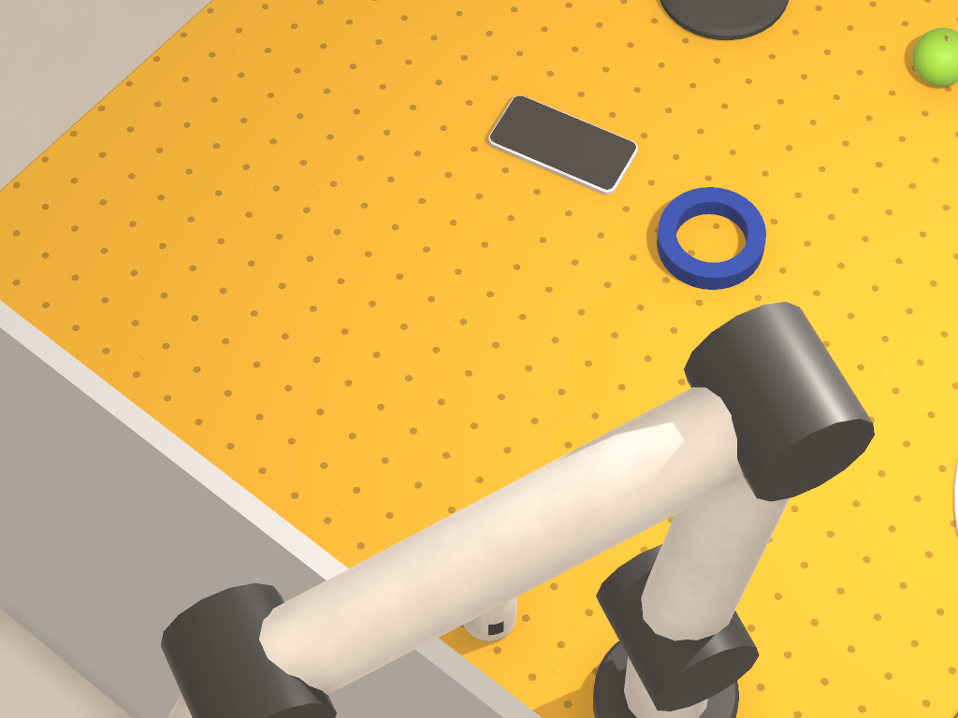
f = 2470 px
How far away does the phone at column 563, row 144 sit from the point where this was shot? Measure in meters. Round it. Leave out the unit.
2.7

Checking: how far is the point at column 469, row 456 from my camera right now? Measure in meters. Round it. Leave out the unit.
2.5

What depth would a depth sensor at the camera report for the point at column 500, row 37? Measure in meters. Round it. Leave out the unit.
2.7

Give the 3D distance separating the point at column 941, row 37 and the phone at column 563, row 144. Measure in meters. Round it. Leave out the unit.
0.4

How far does the camera sit from the point at column 806, row 685? Measure in meters. Round it. Leave out the unit.
2.4

How much farther than the point at column 692, row 399 is the point at column 870, row 461 from the camera? Measure in meters. Round it. Leave out the unit.
0.6

Please give distance of the point at column 692, row 399 from the point at column 500, row 37. Measure in meters. Round it. Leave out the unit.
1.0

Please give distance of the point at column 685, row 642 from the point at column 870, row 461. Measure in meters. Round it. Leave out the unit.
0.4

